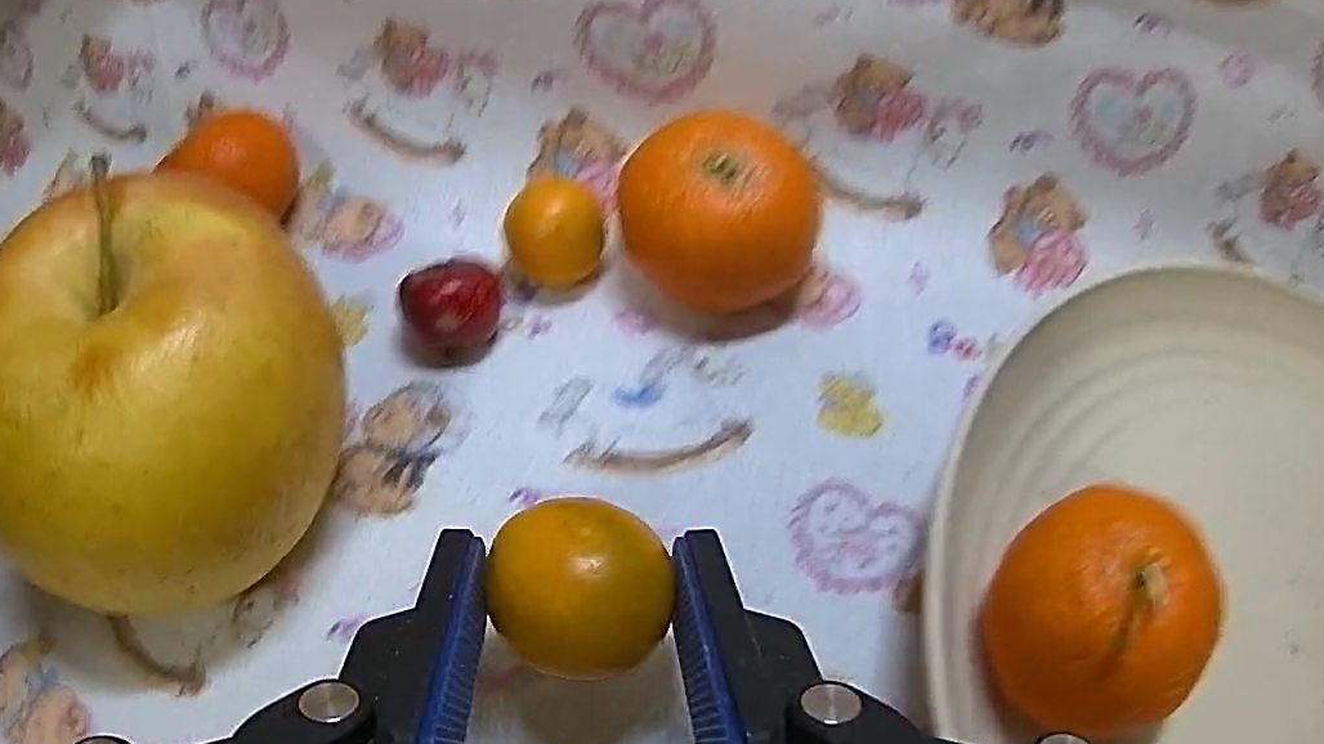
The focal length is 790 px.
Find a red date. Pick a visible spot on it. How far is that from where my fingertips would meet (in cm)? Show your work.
Where the fingertips would meet: pixel (585, 566), depth ≈ 12.9 cm
Red date: pixel (451, 312), depth ≈ 18.4 cm
Ahead = object depth - fingertip depth = 18.4 - 12.9 = 5.5 cm
Right of the fingertips ≈ -3.1 cm
Down from the fingertips ≈ -4.5 cm
Straight-line distance = √(ahead² + right² + down²) = √(5.5² + (-3.1)² + (-4.5)²) = 7.8 cm
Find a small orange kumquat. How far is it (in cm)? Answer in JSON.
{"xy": [580, 585], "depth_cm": 10.5}
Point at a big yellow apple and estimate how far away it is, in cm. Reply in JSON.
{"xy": [144, 391], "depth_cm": 11.1}
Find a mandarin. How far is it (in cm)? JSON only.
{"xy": [1101, 610], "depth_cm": 9.8}
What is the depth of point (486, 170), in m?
0.23
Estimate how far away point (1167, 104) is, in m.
0.16
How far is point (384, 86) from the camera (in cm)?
22.8
